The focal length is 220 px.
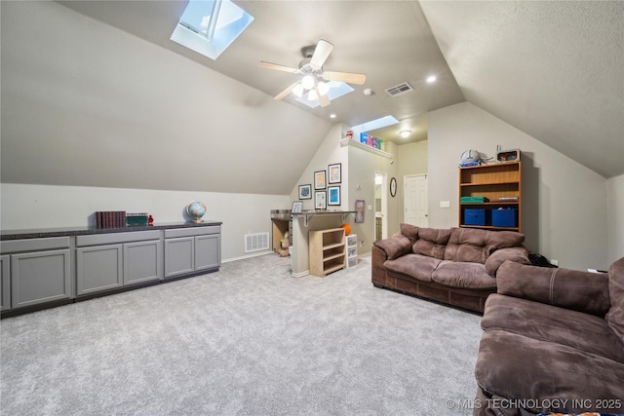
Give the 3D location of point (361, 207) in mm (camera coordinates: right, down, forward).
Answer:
(1166, -23, 5309)

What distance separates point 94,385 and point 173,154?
3.18 meters

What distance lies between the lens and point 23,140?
2.66 meters

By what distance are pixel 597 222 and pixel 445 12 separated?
352cm

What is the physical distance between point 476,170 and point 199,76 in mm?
4564

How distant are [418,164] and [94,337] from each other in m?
7.19

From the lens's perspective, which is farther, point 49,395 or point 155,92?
point 155,92

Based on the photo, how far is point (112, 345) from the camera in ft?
6.28

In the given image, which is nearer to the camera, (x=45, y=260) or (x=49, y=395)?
(x=49, y=395)

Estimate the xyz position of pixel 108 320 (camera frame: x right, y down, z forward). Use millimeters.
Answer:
(-2127, 1173, 2346)

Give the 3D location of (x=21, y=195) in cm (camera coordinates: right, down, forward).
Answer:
(-379, -17, 293)

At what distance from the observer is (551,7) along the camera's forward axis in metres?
1.28

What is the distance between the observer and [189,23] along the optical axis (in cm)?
259

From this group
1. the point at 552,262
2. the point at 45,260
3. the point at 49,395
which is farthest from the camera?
the point at 552,262

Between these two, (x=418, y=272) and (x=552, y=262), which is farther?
(x=552, y=262)

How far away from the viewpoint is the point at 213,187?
4.69 m

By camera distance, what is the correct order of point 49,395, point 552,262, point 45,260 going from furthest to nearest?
point 552,262 > point 45,260 > point 49,395

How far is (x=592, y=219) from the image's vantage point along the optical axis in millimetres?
3084

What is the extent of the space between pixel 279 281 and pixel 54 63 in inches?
143

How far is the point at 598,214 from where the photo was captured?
3041 millimetres

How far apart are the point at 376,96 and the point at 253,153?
2566 mm

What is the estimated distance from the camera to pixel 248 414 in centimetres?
128

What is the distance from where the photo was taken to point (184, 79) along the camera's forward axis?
3037 mm
